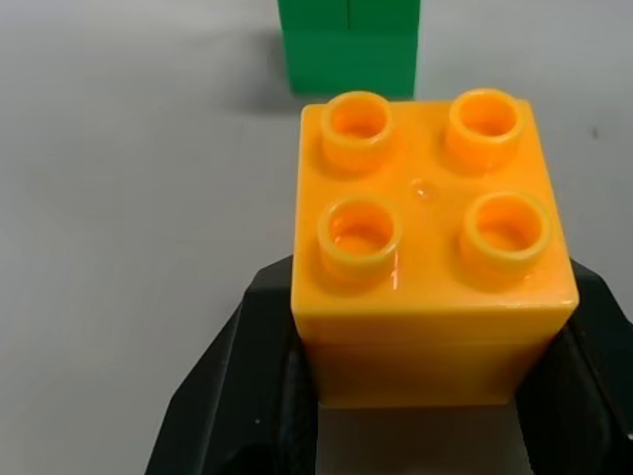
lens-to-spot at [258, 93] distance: 15 cm
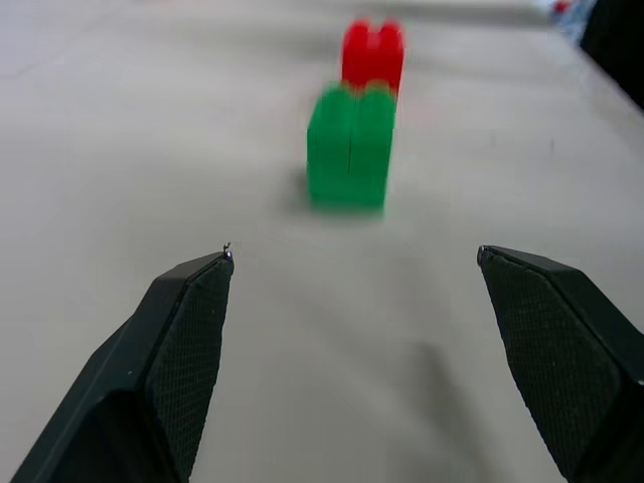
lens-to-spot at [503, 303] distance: 9 cm
